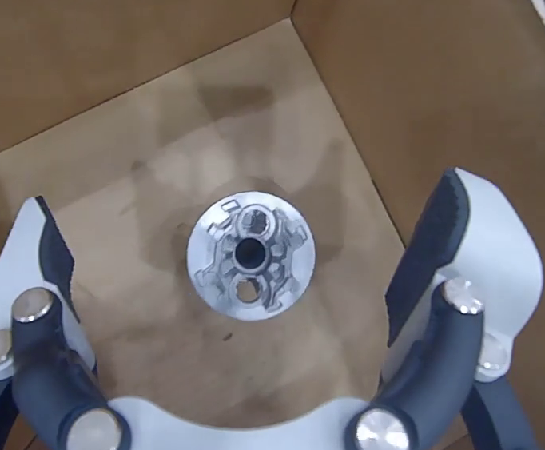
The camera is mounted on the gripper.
Q1. Could you tell me how far apart the surface at 246,353 and the surface at 330,73 really are (inches)?
A1. 6.8 inches

Q2. Which is the more distant of the surface at 478,99 and the surface at 356,197?
A2. the surface at 356,197

Q3. How far from the camera would you say the surface at 246,353 is (inches)?
A3. 9.6 inches

Q4. Depth reading at the surface at 123,167 (inches)?
A4. 8.8 inches

Q5. the camera and the surface at 252,169 less than 4.6 inches apart? (yes/no)
A5. no

Q6. Say how far the surface at 123,167 is from the surface at 356,197. Report lengths in inches.
A6. 5.6 inches

Q7. How far into the scene is the surface at 290,137, counting from the camera (inches)?
A7. 9.3 inches

Q8. Measure the surface at 290,137 to the surface at 478,99, straight line. Report lengths in inches.
A8. 4.9 inches

